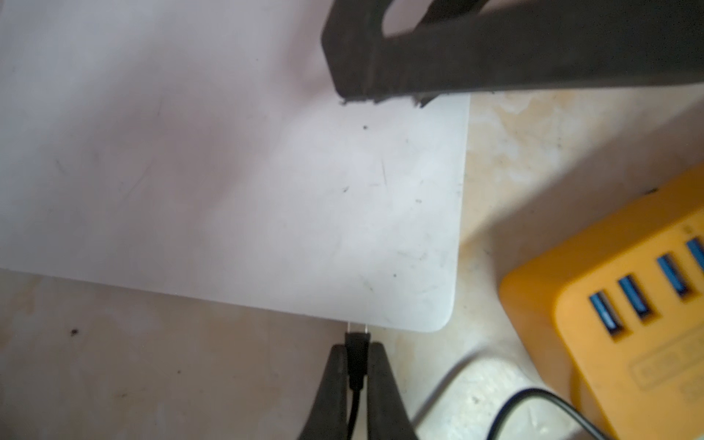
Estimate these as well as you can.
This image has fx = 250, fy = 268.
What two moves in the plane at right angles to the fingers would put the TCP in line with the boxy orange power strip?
Right 72 mm, then up 35 mm
